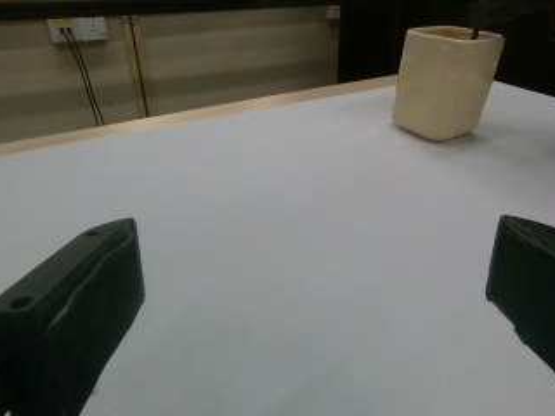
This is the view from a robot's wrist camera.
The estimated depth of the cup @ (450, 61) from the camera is 37 cm.
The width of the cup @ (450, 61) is 10 cm.
